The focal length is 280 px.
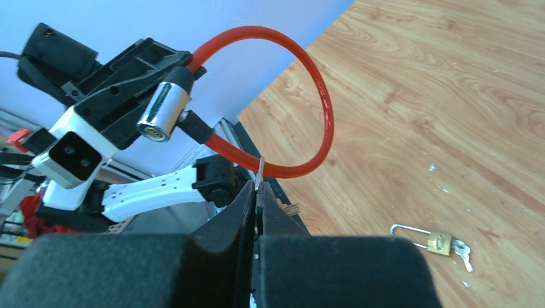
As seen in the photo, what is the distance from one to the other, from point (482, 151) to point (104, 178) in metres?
0.86

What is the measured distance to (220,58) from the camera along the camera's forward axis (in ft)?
2.39

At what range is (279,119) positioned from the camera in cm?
69.1

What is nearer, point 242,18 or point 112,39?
point 112,39

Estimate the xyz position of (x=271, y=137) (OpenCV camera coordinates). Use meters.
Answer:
(0.004, -0.036, 0.678)

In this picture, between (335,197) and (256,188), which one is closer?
(256,188)

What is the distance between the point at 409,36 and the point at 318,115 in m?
0.25

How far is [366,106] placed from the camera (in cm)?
55.8

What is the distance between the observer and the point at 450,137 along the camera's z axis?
0.44 m

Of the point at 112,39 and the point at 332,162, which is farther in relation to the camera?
the point at 112,39

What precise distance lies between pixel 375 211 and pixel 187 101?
363 millimetres

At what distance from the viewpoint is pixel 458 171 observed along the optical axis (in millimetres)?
408

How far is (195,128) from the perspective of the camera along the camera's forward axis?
0.709ft

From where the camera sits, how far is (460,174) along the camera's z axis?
1.326 ft

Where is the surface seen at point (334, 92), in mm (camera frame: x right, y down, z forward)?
(147, -137, 627)

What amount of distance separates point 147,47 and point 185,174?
301 mm

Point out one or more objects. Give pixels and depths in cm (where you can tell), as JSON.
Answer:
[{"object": "red cable lock", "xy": [326, 122]}, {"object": "brass padlock", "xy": [439, 241], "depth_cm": 37.3}, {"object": "wooden desk", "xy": [450, 96], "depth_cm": 46.7}, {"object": "thin metal key", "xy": [259, 175]}]

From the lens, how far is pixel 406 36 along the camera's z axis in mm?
579
